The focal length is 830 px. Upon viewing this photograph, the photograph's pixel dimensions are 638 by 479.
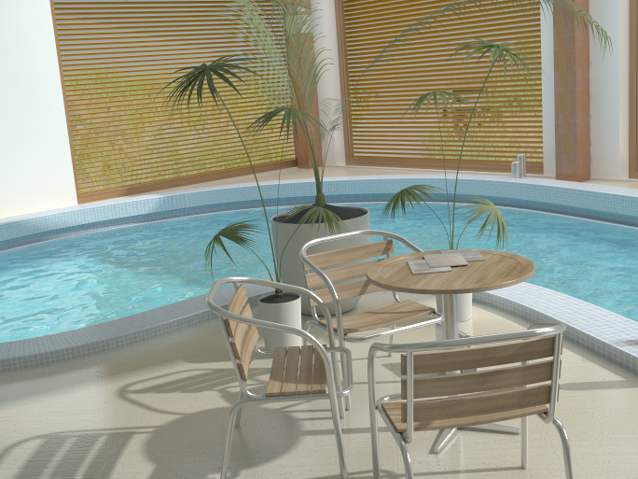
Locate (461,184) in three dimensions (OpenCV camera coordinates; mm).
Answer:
(1840, -711, 10734)

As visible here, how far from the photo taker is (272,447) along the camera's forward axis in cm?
357

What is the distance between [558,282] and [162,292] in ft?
11.2

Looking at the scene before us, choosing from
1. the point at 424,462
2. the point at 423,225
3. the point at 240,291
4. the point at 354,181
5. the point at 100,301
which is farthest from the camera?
the point at 354,181

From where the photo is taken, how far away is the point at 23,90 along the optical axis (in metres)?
10.8

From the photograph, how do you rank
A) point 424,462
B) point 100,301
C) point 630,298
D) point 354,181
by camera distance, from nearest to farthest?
point 424,462, point 630,298, point 100,301, point 354,181

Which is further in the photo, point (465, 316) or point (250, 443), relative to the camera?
point (465, 316)

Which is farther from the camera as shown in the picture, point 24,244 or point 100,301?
point 24,244

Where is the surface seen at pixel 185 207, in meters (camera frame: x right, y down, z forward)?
(-1.86, -0.44, 11.44)

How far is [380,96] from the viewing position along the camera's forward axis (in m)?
13.3

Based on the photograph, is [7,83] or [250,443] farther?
[7,83]

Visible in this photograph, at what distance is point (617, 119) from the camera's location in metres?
9.87

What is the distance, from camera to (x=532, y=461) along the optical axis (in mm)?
3277

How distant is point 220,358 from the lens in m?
4.78

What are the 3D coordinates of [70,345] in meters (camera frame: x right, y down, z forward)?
(-1.50, 0.64, 4.97)

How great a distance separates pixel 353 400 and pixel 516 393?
1.40 metres

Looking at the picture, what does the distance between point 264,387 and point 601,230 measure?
17.9 feet

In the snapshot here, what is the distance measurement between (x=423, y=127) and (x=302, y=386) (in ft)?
32.7

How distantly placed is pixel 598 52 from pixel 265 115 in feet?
22.2

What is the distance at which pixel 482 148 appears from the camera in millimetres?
18186

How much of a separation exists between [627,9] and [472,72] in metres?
2.58

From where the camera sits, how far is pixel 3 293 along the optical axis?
7848 mm

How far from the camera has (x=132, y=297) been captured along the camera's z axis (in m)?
7.34
